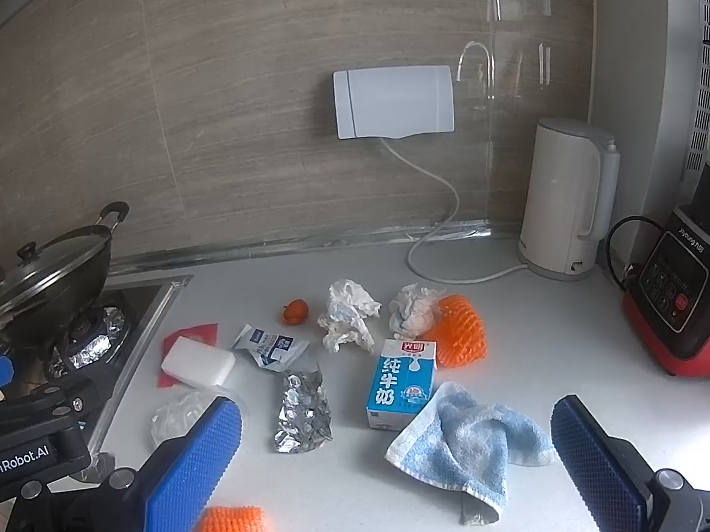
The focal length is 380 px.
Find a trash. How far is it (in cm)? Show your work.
Location: (350, 304)
Opposite edges: (344, 343), (354, 282)
Apparent size = sqrt((354 - 344)^2 + (343 - 282)^2) = 62 px
Real size: about 8.1 cm
Distance from the camera = focal length * real size / apparent size = 380 * 8.1 / 62 = 49.6 cm
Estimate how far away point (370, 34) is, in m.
0.493
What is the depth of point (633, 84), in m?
0.434
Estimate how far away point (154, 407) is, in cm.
41.5
